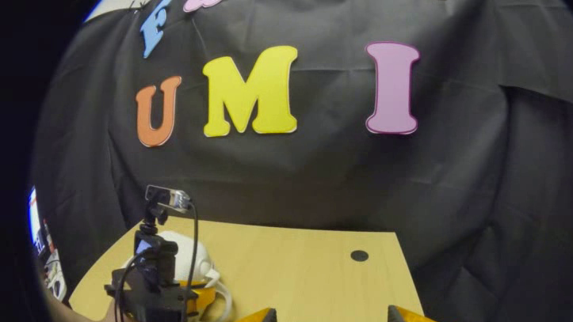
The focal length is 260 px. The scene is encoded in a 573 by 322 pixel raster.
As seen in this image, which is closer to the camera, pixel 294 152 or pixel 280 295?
pixel 280 295

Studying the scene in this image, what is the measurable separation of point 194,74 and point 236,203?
623 mm

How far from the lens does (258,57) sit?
0.87m

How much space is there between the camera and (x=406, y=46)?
738mm

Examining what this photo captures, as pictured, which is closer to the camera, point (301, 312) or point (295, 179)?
point (301, 312)

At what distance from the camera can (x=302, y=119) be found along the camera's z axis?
87.3cm

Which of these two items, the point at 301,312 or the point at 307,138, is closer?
the point at 301,312

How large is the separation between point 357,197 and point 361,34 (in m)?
0.66

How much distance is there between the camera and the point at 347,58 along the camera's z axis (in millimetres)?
797

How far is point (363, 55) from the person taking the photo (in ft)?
2.56

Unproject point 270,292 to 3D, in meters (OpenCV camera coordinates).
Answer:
(-0.052, 0.389, 0.610)

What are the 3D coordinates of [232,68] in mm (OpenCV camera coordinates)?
(-205, -398, 903)

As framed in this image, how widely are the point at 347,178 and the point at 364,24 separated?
2.060 ft

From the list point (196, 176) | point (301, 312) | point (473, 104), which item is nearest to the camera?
point (301, 312)

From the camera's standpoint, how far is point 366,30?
0.76 meters

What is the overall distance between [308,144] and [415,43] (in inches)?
21.73

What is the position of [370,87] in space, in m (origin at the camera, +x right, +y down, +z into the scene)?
(0.258, -0.285, 0.794)

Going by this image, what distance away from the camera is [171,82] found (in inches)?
39.14

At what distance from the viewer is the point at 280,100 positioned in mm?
877

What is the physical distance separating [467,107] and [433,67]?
0.651 ft

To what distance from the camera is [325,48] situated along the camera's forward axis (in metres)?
0.81

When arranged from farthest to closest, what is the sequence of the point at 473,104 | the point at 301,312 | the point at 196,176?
the point at 196,176 > the point at 473,104 > the point at 301,312

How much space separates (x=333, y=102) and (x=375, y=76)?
171mm
